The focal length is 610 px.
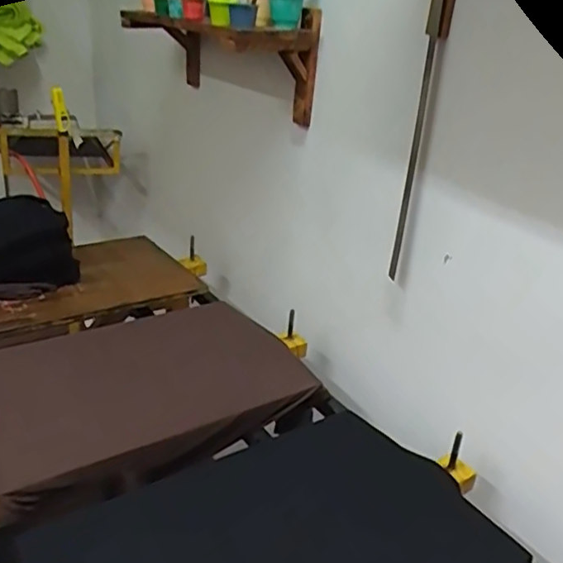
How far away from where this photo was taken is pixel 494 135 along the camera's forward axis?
1104mm

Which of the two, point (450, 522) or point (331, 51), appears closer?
point (450, 522)

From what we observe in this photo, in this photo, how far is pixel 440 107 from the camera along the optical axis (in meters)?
1.121

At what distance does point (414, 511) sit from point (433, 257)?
474 mm

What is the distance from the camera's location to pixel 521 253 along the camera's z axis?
44.11 inches

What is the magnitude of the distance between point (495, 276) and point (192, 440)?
0.636 m

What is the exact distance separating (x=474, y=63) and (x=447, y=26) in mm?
80

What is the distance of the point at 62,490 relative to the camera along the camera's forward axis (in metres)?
0.957

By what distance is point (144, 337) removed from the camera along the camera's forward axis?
1328 millimetres

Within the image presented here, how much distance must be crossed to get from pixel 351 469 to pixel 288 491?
0.488ft

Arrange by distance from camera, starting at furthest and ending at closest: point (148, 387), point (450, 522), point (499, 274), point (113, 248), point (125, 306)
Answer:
point (113, 248) → point (125, 306) → point (148, 387) → point (499, 274) → point (450, 522)

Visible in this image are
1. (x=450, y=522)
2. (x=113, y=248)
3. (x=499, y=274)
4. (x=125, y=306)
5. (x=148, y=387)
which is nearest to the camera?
(x=450, y=522)

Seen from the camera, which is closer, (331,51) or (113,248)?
(331,51)

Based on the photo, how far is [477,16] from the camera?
42.57 inches

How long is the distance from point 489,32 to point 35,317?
1.116 metres

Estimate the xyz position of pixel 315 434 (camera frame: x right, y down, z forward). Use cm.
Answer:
(6.0, 26.9, 108.0)

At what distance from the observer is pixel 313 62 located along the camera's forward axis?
4.668 ft

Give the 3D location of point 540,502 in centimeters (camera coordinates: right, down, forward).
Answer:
(45.4, 38.7, 107.6)

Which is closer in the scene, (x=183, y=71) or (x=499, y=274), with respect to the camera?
(x=499, y=274)

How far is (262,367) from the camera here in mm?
1419

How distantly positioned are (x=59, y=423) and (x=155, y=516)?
0.442 m

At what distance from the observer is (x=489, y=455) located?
117.2 cm

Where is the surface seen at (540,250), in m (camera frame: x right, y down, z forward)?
(0.463, -0.056, 1.096)
